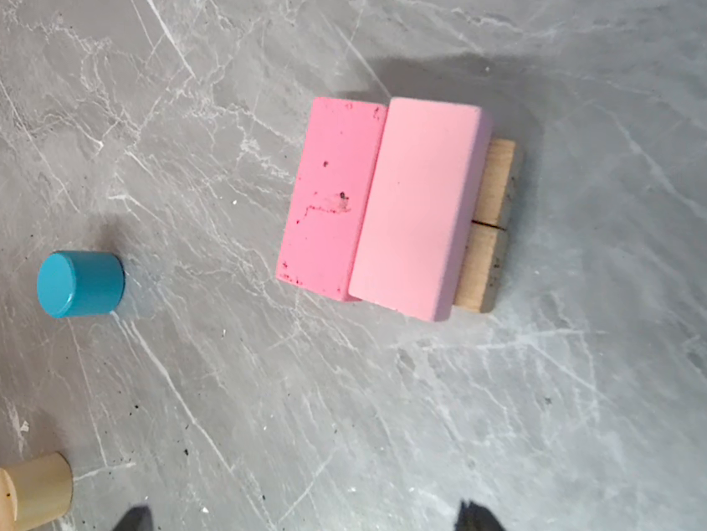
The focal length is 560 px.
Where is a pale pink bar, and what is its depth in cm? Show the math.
Location: (433, 143)
Edges: (397, 310), (443, 103)
Size in pixels = √((443 - 397)² + (310 - 103)²) = 212 px
Physical size ≈ 5.9 cm
Distance from the camera = focal length × physical size / size in pixels = 560 × 5.9 / 212 = 15.6 cm
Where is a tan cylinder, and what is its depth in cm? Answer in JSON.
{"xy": [26, 489], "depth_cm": 26.7}
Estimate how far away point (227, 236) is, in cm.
24.6
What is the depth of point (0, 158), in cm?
35.4
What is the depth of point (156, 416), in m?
0.259
